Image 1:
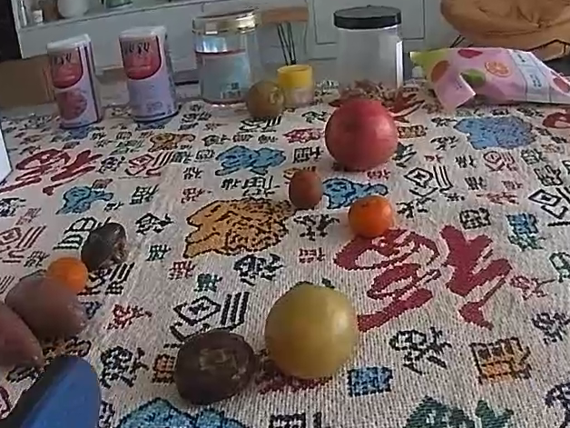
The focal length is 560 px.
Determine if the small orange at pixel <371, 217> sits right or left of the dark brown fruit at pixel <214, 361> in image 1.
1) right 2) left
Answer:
1
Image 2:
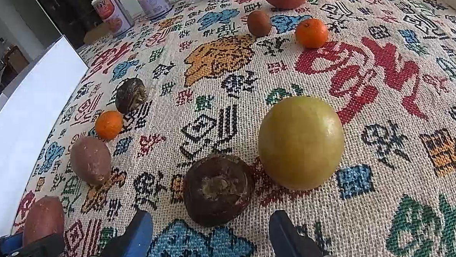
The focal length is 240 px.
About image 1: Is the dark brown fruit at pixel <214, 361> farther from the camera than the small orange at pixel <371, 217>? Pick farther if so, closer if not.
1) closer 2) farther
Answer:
1
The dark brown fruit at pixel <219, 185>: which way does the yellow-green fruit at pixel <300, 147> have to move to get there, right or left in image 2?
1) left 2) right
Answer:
1
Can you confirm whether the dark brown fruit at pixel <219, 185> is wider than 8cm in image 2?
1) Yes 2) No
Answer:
2
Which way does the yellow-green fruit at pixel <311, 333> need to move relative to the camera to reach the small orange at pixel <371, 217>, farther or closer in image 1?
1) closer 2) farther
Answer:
2
